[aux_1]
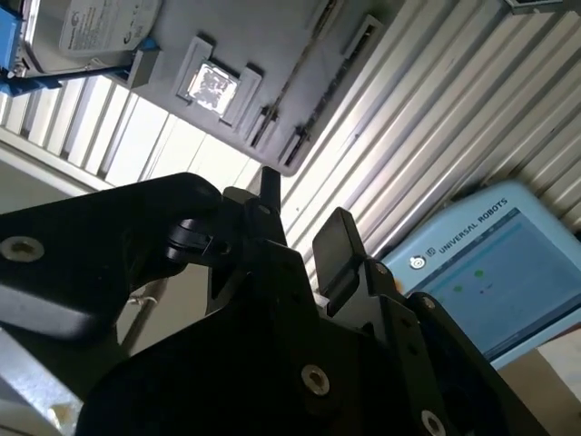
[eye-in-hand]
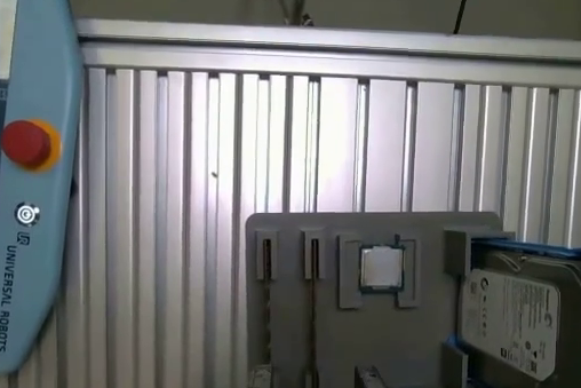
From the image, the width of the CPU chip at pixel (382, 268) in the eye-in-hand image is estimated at 34mm.
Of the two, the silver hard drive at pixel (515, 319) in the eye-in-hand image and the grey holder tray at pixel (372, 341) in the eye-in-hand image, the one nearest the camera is the silver hard drive.
